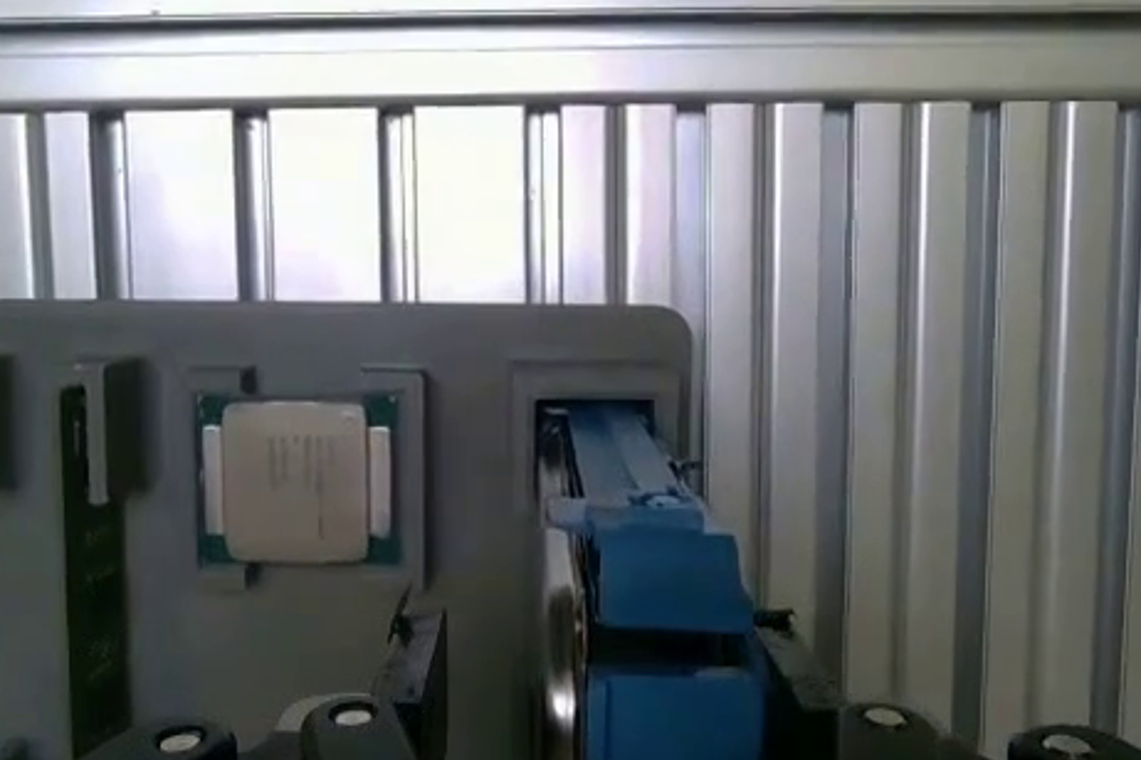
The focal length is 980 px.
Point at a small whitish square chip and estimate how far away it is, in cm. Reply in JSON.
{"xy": [295, 455], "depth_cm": 24.7}
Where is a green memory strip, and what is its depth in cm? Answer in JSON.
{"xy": [97, 524], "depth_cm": 24.9}
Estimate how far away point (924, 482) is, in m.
0.27
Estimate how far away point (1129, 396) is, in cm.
26.9
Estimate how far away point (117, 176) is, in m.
0.27
